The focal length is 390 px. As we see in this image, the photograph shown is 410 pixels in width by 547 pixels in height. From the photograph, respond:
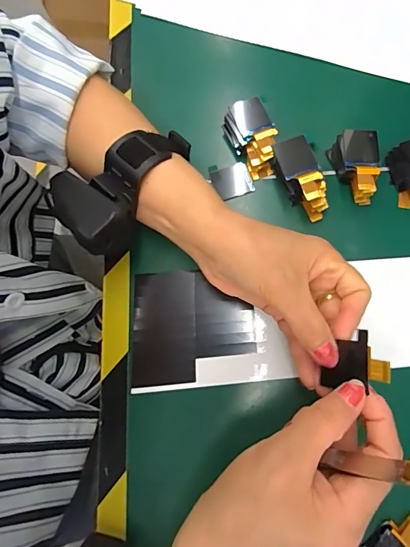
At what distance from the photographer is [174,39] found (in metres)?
0.368

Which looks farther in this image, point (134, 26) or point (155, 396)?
point (134, 26)

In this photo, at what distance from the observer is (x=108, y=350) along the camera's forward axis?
0.312 metres

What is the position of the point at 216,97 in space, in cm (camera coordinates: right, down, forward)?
(1.6, -19.2, 39.7)

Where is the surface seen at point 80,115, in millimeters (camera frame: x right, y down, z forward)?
(-85, -117, 286)

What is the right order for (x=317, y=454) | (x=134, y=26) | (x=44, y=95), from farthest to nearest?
(x=134, y=26), (x=44, y=95), (x=317, y=454)

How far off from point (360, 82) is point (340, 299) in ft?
0.749

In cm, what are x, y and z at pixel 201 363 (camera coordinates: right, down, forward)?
(0.3, 6.2, 30.2)

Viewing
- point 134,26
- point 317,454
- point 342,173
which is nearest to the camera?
point 317,454

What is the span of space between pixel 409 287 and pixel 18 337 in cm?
31.8

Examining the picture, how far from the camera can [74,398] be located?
0.377 m

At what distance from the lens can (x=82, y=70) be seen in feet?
0.922

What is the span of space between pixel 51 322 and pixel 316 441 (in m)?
0.259

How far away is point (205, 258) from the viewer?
10.11 inches

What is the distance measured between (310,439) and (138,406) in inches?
5.48

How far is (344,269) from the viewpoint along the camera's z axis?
9.38 inches

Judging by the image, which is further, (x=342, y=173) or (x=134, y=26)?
(x=134, y=26)

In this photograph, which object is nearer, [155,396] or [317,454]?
[317,454]

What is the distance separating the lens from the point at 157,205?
272 mm

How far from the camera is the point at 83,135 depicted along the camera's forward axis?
0.288 metres

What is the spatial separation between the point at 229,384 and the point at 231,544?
103 mm

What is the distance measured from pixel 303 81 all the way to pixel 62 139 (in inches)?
8.94

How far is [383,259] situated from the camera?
0.296 m
